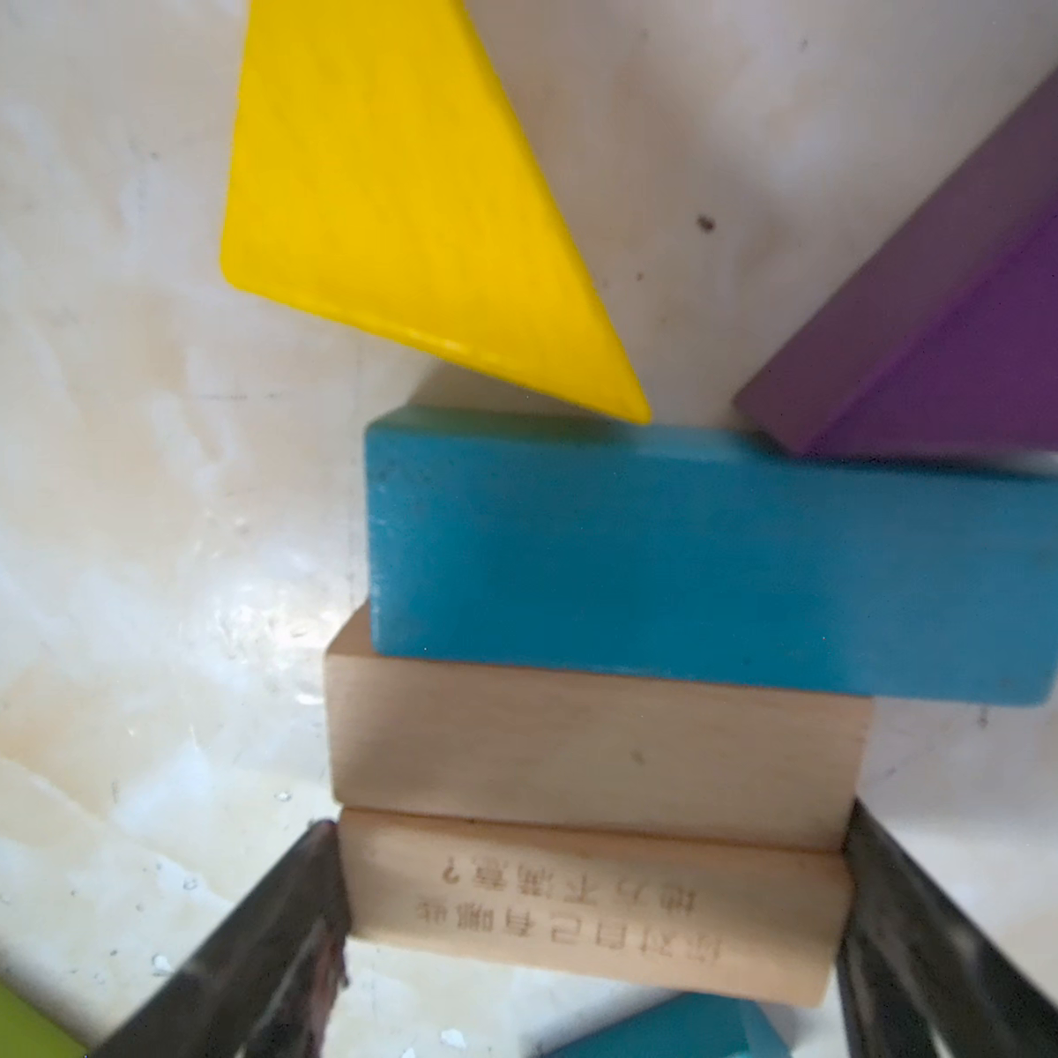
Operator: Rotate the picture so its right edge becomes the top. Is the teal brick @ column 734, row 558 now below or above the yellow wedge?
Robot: above
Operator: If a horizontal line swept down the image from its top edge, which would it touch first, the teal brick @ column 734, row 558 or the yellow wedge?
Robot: the yellow wedge
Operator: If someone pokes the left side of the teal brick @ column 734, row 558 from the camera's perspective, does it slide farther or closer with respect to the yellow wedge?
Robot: farther
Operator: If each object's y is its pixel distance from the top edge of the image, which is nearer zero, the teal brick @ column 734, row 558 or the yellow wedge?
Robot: the yellow wedge
